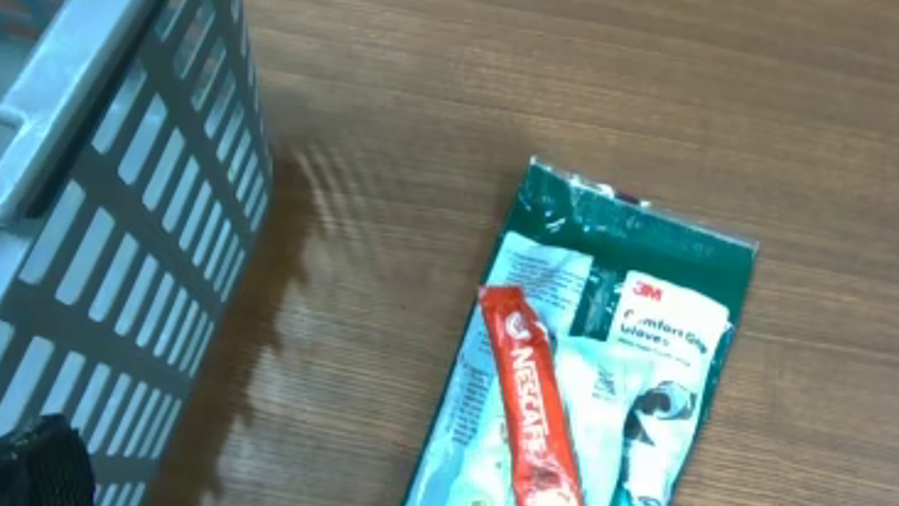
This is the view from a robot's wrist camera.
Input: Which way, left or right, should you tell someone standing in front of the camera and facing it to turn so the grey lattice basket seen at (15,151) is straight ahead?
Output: right
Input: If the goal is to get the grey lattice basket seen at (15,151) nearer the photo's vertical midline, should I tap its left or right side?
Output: left
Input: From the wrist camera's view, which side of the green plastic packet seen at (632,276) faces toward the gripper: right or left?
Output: left
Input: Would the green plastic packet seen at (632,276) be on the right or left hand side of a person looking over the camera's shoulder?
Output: right
